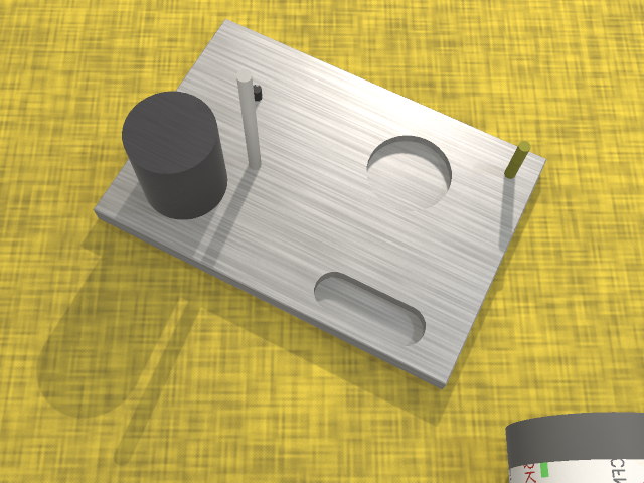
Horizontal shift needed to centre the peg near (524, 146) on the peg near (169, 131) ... 14.3 cm
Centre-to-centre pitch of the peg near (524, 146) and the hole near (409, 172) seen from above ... 4.5 cm
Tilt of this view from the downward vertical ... 23°
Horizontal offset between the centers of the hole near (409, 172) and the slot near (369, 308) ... 6.6 cm
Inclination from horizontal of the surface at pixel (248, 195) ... 0°
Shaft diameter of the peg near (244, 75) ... 0.6 cm
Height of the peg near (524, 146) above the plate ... 2.5 cm
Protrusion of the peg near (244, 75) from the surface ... 6.7 cm
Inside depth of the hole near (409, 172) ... 0.5 cm
